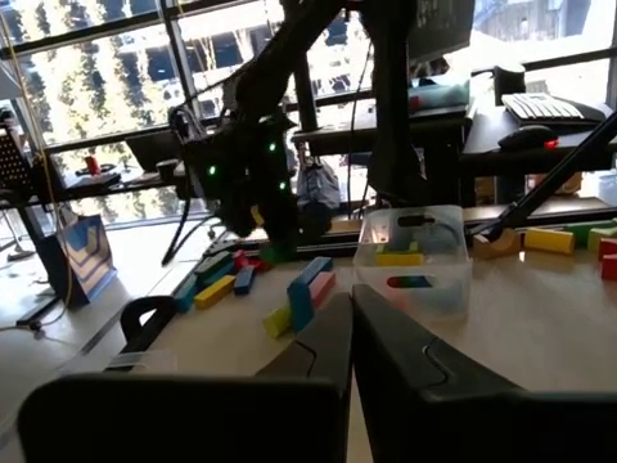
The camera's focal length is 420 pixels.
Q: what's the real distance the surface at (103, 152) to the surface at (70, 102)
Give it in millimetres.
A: The distance is about 465 mm.
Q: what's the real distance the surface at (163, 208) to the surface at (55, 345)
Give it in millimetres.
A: The distance is about 1506 mm.
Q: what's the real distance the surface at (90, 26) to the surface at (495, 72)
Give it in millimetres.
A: The distance is about 2956 mm.
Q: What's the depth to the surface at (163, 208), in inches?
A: Estimated at 138 in.
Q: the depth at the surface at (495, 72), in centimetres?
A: The surface at (495, 72) sits about 184 cm away.
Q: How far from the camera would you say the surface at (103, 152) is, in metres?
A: Roughly 3.49 m from the viewpoint.
